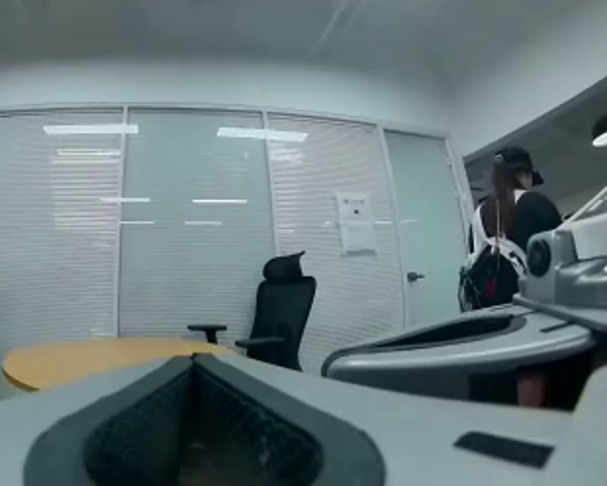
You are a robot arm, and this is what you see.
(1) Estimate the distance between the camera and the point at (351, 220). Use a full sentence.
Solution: The camera is separated from the point at (351, 220) by 2.37 m.
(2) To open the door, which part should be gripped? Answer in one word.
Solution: Handle
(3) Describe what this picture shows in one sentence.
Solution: An office with a black chair beside a round-edged table, glass partitions with blinds, and a person in a dark cap standing near the door, seen past grey and black equipment in the foreground.
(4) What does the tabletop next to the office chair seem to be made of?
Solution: Wood or wood laminate
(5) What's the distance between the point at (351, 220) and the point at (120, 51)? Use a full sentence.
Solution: Between the point at (351, 220) and the point at (120, 51), the distance is 2.31 m.
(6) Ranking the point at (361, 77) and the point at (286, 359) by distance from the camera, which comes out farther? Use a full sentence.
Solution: Checking the point at (361, 77) against the point at (286, 359), the farther from the camera turns out to be the point at (361, 77).
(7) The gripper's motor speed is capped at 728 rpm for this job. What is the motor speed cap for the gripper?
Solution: 728 rpm
